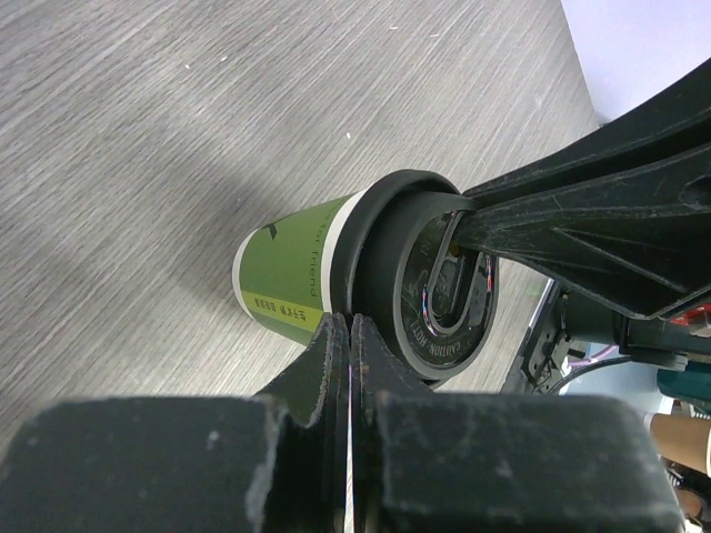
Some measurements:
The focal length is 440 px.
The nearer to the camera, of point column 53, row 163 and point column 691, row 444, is point column 53, row 163.
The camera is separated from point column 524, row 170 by 0.159 m.
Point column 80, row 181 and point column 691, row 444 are 0.851 m apart.
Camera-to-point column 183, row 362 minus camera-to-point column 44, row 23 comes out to 0.043 m.
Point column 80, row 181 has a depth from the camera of 0.189 m.
